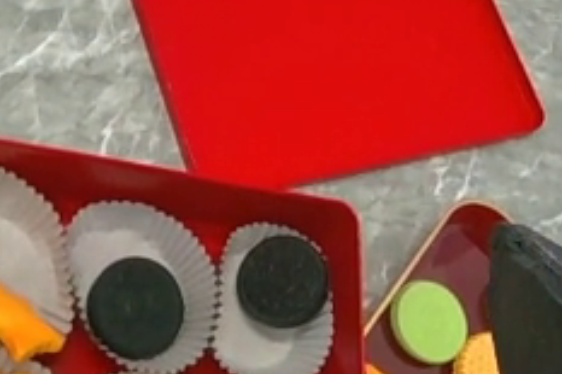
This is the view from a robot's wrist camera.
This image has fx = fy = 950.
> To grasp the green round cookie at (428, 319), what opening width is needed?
The breadth of the green round cookie at (428, 319) is about 4 centimetres.
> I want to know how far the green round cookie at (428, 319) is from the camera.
Along the camera's viewing axis, the green round cookie at (428, 319) is 50 centimetres out.
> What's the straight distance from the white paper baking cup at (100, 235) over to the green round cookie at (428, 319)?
The straight-line distance between the white paper baking cup at (100, 235) and the green round cookie at (428, 319) is 18 centimetres.
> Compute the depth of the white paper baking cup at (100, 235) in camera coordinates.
The white paper baking cup at (100, 235) has a depth from the camera of 45 centimetres.
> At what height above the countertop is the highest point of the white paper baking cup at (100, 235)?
Measured up from the countertop, the highest point of the white paper baking cup at (100, 235) is at 2 centimetres.
